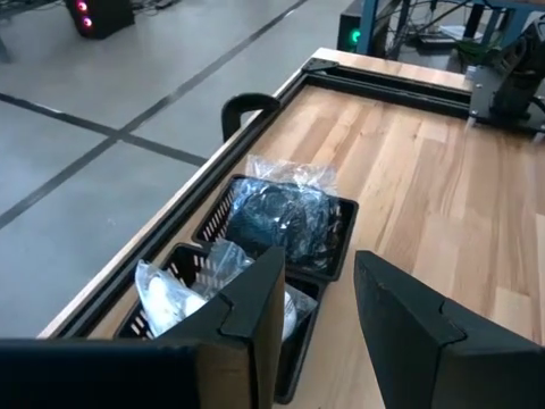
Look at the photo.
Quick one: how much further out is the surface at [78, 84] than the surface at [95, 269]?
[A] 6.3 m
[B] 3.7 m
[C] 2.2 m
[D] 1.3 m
[D]

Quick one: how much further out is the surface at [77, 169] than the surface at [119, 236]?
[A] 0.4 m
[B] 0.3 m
[A]

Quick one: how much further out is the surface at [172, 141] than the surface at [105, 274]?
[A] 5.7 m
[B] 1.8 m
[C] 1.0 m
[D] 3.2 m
[B]

